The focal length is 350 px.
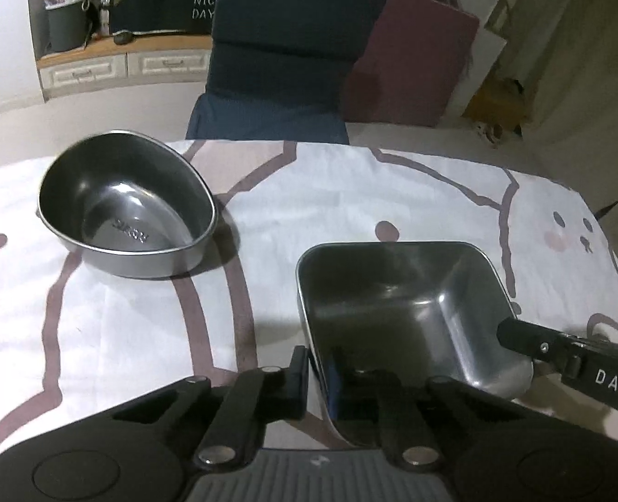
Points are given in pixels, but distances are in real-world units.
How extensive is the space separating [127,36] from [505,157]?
2389 mm

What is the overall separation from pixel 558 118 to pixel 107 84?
300.4 centimetres

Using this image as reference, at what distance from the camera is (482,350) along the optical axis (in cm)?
19.5

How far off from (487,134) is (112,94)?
2.322m

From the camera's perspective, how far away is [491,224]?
30.3cm

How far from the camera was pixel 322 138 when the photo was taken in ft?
2.794

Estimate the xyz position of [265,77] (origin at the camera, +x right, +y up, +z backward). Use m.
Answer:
(-0.114, 0.454, -0.819)

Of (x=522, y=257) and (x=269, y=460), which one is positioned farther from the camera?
(x=522, y=257)

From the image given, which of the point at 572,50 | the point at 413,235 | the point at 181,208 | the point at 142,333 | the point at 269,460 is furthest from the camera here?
the point at 572,50

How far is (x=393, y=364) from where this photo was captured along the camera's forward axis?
0.198 meters

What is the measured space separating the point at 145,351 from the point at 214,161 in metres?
0.153

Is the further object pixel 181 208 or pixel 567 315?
pixel 567 315

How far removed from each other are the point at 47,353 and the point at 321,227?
201 mm

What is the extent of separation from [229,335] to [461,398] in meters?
0.139

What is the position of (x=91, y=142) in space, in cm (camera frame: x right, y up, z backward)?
(-13.7, 7.1, -18.0)

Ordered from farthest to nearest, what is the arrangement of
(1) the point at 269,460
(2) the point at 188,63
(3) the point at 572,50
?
(3) the point at 572,50, (2) the point at 188,63, (1) the point at 269,460

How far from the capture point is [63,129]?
4.011 feet

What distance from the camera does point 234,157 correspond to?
264mm

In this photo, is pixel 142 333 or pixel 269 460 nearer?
pixel 269 460

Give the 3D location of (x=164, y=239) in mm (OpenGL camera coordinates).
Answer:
(-93, 8, -209)

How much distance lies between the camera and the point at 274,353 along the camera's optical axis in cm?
18.8

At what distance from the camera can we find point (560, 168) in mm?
2051

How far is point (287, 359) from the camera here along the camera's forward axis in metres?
0.188
